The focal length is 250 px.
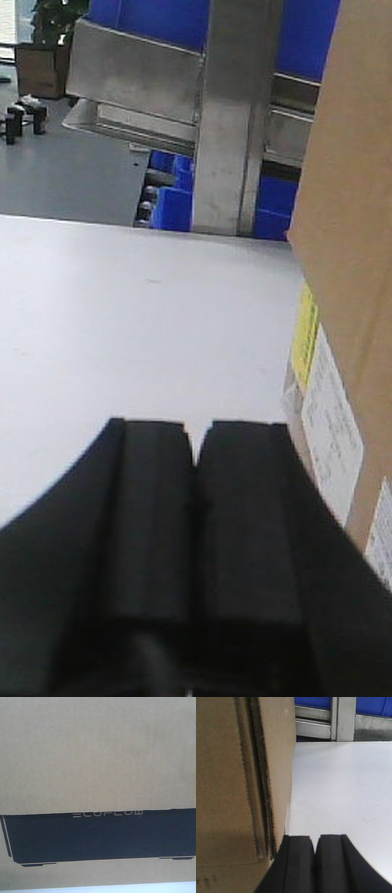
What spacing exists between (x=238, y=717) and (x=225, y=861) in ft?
0.301

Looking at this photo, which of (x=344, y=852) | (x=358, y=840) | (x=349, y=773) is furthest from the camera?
(x=349, y=773)

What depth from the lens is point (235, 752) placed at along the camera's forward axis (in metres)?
0.127

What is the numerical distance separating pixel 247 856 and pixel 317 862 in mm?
83

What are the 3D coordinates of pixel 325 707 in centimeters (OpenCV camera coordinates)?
(8.7, -24.3, 69.2)

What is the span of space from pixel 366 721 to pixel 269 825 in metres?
0.646

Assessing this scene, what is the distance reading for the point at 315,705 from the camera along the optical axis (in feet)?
2.270

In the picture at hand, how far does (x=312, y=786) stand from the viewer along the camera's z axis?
503 mm

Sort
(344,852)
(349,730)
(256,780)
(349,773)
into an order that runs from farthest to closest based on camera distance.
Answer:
(349,730)
(349,773)
(256,780)
(344,852)

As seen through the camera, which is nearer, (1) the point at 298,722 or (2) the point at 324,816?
(2) the point at 324,816

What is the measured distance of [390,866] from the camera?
1.064 ft

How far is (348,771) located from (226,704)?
1.497ft

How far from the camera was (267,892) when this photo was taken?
0.074m

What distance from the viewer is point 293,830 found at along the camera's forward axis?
0.397 m

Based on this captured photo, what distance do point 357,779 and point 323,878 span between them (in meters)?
0.455

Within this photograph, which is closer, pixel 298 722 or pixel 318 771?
pixel 318 771

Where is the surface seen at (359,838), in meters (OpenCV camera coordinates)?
(0.096, 0.063, 0.371)

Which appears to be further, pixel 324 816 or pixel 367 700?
pixel 367 700

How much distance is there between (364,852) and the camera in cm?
34.7

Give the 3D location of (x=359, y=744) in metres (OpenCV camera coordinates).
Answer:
(0.178, -0.139, 0.682)

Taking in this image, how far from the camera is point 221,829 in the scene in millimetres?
151

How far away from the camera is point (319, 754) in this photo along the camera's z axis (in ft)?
2.081
